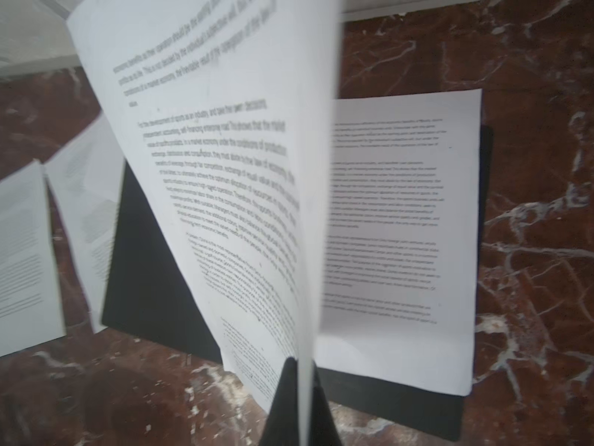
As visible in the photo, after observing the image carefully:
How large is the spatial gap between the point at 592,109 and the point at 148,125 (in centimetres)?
38.5

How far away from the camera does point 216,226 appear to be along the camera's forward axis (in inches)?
5.44

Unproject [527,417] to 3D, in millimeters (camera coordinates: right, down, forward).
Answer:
(222, 175, 241)

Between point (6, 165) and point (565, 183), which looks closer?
point (565, 183)

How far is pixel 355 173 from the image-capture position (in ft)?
0.969

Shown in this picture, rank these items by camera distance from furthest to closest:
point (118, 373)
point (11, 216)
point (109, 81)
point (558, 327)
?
point (11, 216) → point (118, 373) → point (558, 327) → point (109, 81)

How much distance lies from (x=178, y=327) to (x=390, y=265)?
0.948 ft

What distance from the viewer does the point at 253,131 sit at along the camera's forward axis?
0.090 m

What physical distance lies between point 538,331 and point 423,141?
20.8 centimetres

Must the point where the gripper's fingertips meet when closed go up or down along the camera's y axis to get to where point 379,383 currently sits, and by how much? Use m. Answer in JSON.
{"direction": "down", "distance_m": 0.114}

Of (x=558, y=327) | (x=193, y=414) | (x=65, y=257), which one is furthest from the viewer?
(x=65, y=257)

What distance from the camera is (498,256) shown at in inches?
10.07

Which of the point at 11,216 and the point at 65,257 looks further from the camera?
the point at 11,216

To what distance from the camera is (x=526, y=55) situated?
0.260m

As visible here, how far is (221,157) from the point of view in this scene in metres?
0.110

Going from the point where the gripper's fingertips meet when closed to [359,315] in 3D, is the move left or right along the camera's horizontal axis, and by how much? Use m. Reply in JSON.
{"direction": "right", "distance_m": 0.072}

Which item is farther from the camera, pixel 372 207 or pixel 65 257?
pixel 65 257

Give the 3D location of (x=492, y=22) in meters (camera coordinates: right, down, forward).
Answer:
(0.208, -0.200, 0.270)

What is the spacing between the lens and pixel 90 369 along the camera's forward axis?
0.382 meters

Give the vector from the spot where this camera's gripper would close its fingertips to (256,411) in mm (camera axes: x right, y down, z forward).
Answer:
(-49, 167, 216)

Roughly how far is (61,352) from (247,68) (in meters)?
0.539

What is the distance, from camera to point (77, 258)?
1.315 feet

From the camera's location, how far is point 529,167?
0.832 feet

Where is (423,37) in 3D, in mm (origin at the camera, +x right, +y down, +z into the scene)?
(144, -197, 287)

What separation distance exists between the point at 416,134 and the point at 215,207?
0.808 feet

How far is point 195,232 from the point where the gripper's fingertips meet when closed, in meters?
0.102

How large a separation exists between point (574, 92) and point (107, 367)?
65.6cm
